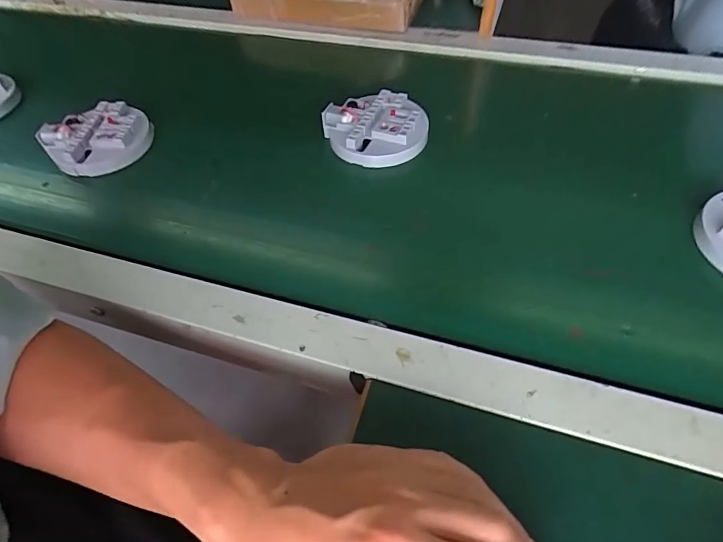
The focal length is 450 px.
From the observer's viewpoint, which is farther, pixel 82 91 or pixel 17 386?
pixel 82 91

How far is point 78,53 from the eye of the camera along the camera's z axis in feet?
2.650

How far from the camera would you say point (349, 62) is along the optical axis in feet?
2.064

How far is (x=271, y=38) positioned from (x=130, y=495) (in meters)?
0.580

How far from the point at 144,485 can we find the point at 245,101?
68.5 centimetres

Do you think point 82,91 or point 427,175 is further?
point 82,91

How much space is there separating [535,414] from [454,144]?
17.58 inches

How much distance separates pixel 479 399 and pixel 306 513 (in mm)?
134

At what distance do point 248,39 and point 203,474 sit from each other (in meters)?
0.601

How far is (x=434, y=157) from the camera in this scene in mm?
684

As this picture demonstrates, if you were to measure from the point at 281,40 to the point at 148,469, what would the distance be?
1.888ft

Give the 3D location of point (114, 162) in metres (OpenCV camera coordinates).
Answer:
(-0.258, -0.113, 0.465)

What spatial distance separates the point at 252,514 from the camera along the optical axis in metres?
0.226

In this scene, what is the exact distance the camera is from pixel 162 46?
0.681m

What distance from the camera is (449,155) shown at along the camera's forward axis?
0.677 meters

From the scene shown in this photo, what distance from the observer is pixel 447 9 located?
0.663m

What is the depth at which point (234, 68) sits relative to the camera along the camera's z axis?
0.705 metres

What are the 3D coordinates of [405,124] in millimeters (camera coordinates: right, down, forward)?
(45, -150, 458)

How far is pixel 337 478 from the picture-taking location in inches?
9.50

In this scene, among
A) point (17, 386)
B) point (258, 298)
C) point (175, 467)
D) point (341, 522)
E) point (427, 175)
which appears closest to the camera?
point (341, 522)

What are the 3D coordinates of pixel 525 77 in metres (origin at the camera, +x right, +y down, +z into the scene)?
(0.200, -0.236, 0.547)

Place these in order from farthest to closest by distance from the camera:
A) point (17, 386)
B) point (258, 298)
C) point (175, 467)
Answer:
point (258, 298)
point (17, 386)
point (175, 467)

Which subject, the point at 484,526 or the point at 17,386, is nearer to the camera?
the point at 484,526
